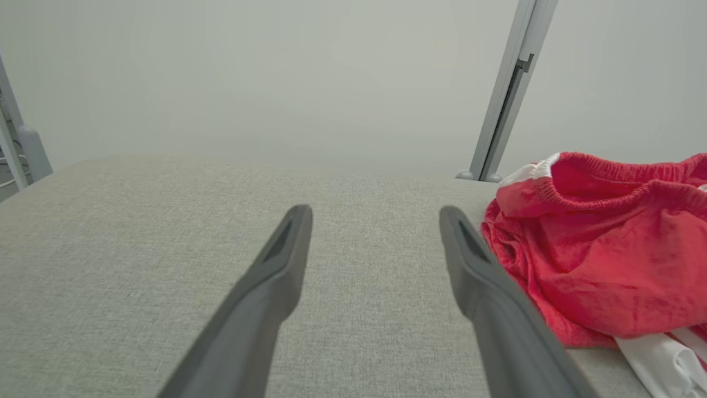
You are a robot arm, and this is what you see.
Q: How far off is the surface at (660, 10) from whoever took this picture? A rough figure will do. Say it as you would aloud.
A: Five hundred forty-two millimetres.
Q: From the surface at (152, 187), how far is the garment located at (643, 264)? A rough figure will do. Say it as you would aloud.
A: Four hundred thirty-seven millimetres.
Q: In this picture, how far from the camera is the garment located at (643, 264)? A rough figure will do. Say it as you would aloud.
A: Two hundred six millimetres.
